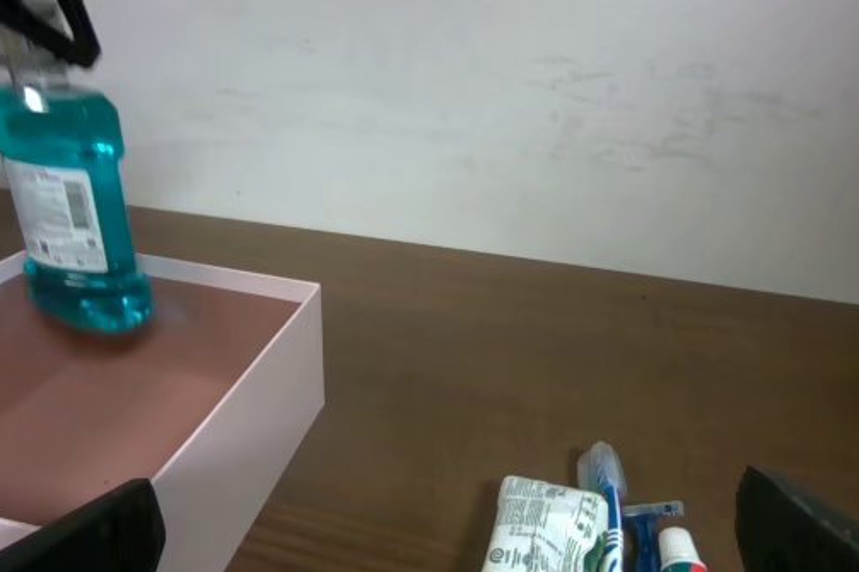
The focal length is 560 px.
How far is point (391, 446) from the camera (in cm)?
34.9
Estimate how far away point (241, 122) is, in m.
0.609
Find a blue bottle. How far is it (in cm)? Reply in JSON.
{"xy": [50, 120], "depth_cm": 26.3}
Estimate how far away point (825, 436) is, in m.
0.390
